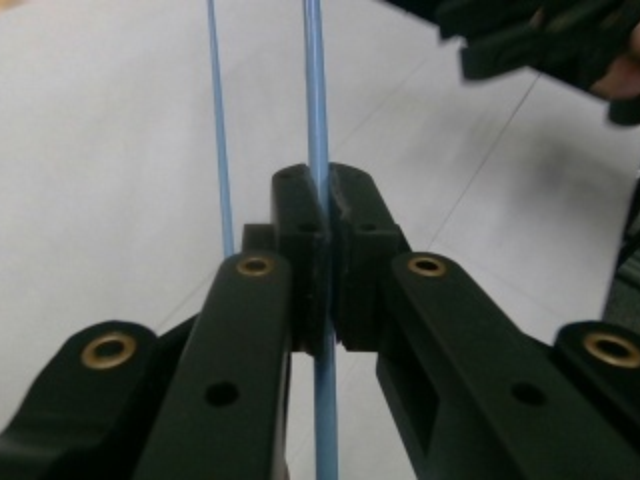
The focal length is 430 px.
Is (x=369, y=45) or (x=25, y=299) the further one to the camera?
(x=369, y=45)

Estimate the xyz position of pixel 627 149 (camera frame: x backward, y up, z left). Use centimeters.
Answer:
(-38.4, 7.7, -25.8)

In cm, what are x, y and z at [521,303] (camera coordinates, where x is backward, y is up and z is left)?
(-27.0, -3.8, -12.0)

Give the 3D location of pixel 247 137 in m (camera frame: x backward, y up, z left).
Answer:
(-0.307, 0.074, 0.053)

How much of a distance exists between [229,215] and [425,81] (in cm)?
23.1

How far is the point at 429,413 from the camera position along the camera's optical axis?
7.3 cm

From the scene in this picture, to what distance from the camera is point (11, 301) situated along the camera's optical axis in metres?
0.206

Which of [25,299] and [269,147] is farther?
[269,147]

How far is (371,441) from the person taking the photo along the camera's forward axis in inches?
8.13

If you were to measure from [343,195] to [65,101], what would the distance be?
0.281 m

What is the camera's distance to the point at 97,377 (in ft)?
0.184

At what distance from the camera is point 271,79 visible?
0.351 metres

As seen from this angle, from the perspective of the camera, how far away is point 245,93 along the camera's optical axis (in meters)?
0.335

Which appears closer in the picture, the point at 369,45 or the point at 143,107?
the point at 143,107

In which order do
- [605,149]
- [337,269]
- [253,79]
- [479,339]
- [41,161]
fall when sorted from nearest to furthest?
[479,339] < [337,269] < [41,161] < [253,79] < [605,149]

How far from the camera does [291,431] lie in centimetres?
20.1

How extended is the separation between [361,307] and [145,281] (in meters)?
0.172

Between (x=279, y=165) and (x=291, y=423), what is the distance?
168mm

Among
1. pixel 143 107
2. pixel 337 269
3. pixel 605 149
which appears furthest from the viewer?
pixel 605 149

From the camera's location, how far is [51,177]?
25.3 centimetres

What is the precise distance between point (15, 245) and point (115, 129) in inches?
4.11

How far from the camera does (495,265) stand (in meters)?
0.284
